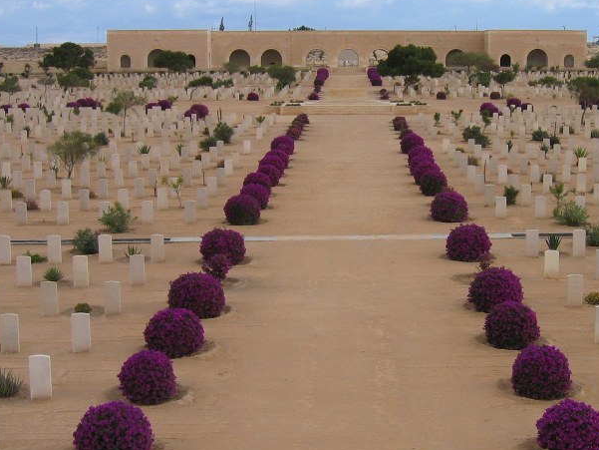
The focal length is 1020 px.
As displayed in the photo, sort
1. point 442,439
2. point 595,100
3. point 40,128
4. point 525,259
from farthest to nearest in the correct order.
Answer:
point 595,100 > point 40,128 > point 525,259 > point 442,439

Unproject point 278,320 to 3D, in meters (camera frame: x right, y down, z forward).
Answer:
(-0.25, 1.15, 12.35)

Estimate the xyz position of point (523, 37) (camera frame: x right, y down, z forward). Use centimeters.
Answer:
(1719, -1438, 7741)

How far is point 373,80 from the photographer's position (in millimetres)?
59651

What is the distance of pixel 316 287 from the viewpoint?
1400cm

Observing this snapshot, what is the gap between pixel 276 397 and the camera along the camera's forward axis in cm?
952

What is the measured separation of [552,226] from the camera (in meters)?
18.7

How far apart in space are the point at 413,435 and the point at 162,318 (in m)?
3.40

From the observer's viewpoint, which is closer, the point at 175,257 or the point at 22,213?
the point at 175,257

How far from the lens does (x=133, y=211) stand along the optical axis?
69.9ft

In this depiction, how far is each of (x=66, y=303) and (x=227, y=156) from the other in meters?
16.5

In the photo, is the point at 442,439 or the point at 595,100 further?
the point at 595,100

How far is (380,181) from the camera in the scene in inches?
985

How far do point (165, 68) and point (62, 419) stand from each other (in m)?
67.7

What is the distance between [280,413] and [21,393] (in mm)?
2540

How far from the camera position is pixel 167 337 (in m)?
10.8

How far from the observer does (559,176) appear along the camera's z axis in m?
24.6

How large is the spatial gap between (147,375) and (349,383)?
1926 mm

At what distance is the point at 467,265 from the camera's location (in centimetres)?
1515

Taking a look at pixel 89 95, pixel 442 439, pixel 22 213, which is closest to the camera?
pixel 442 439

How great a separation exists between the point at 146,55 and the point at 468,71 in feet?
85.5

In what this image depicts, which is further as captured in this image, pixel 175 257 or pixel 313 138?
pixel 313 138

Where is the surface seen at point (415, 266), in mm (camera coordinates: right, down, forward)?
(1731, 627, 15249)
